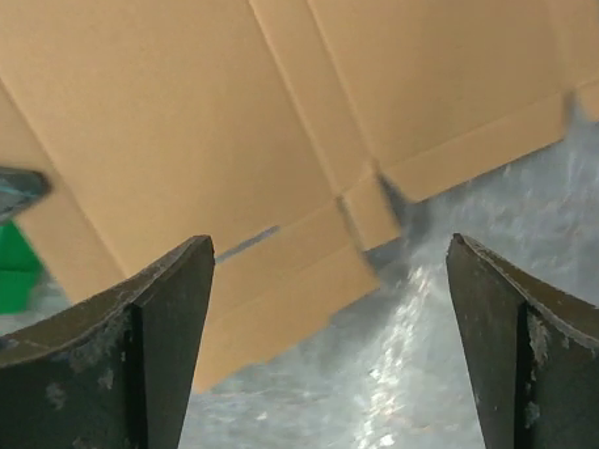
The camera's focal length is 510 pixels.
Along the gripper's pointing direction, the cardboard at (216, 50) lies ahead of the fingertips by 14.3 cm.
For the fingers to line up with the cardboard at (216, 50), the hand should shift 5.8 cm to the left.
